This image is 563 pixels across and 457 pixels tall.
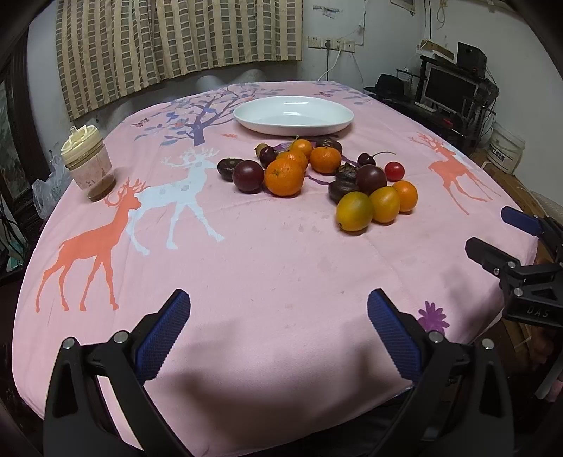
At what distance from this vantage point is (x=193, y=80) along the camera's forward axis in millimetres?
937

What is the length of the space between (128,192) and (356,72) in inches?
60.99

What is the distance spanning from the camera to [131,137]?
17.44 inches

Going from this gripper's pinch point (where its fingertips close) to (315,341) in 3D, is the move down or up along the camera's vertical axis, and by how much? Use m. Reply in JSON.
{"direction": "down", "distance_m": 0.042}

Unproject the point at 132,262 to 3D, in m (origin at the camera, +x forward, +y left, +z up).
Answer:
(0.193, 0.158, -0.034)

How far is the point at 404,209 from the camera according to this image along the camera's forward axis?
222 mm

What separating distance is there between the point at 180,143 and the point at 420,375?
0.474 meters

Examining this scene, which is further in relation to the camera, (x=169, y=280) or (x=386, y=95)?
(x=386, y=95)

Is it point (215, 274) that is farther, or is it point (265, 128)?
point (265, 128)

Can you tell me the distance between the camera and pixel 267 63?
992 mm

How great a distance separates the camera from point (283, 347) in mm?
136

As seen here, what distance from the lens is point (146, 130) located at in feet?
1.519

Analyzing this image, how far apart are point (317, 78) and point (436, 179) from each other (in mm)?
1238

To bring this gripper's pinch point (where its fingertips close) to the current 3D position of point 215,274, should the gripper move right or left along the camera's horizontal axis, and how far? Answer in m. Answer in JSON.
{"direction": "left", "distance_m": 0.055}

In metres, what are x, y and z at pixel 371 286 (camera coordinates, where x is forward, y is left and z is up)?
(0.163, -0.076, -0.045)

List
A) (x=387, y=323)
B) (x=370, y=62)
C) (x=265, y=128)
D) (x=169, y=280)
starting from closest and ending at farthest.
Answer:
(x=387, y=323) → (x=169, y=280) → (x=265, y=128) → (x=370, y=62)

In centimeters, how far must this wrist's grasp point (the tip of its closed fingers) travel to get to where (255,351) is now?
5.2

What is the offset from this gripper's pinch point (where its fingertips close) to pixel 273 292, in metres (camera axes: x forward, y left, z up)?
(0.040, 0.004, -0.014)

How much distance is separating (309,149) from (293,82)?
669 millimetres

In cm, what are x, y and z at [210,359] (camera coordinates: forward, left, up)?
(13.0, 4.8, -9.2)

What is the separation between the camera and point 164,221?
232 mm

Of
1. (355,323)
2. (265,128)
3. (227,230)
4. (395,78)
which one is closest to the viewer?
(355,323)

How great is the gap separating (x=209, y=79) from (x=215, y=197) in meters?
1.133

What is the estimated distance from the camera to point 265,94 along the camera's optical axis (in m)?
0.620

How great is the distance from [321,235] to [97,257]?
0.267 m

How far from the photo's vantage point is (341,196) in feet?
0.749

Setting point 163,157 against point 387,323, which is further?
point 163,157
